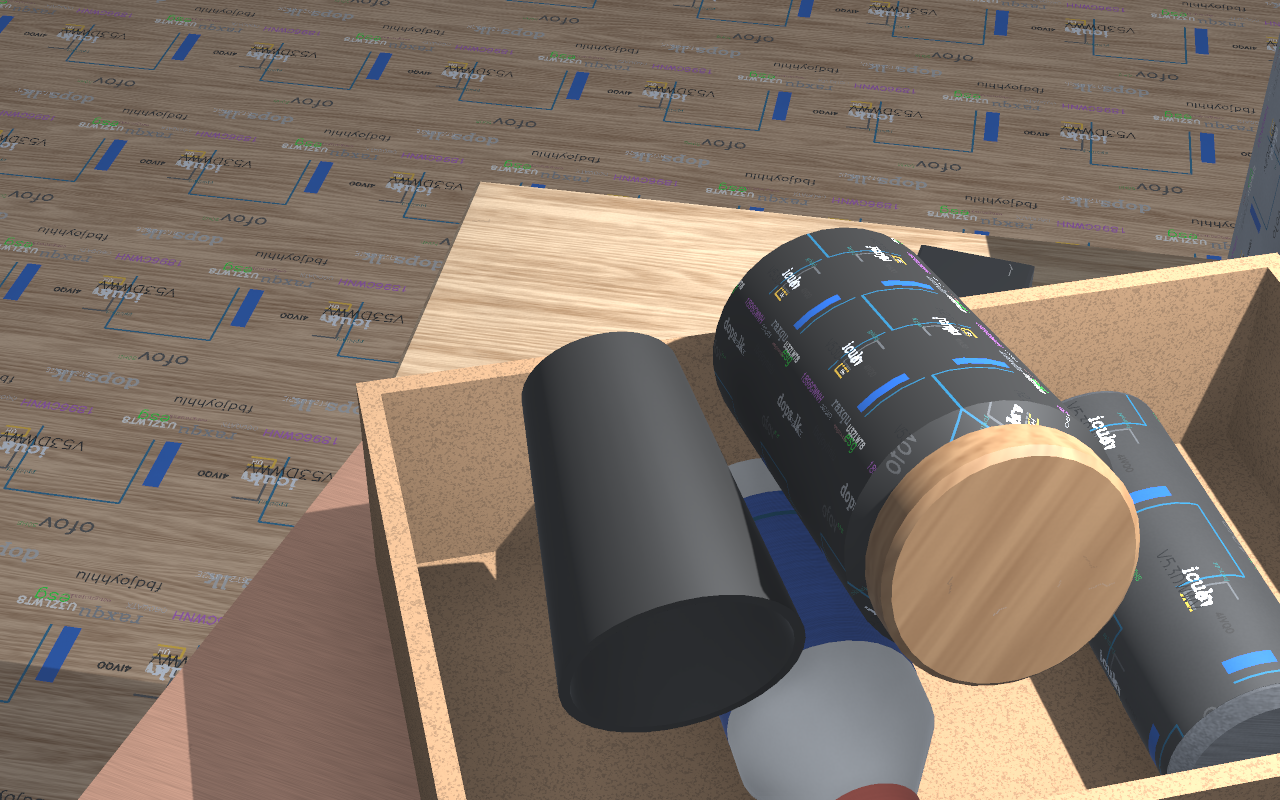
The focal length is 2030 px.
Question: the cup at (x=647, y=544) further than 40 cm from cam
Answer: Yes.

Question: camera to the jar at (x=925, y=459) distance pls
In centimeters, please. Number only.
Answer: 48.1

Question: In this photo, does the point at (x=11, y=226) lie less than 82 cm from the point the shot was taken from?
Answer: No.

